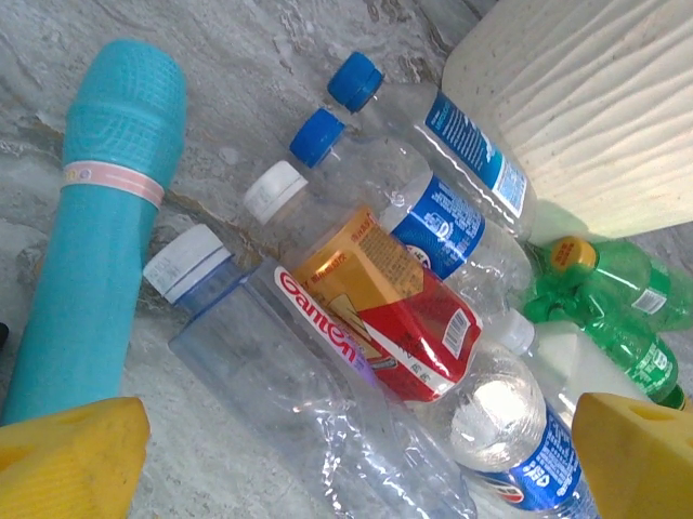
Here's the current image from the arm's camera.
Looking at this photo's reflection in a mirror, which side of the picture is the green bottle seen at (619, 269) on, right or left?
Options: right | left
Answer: left
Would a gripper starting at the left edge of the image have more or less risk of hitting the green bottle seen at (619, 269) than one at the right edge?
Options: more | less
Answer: less
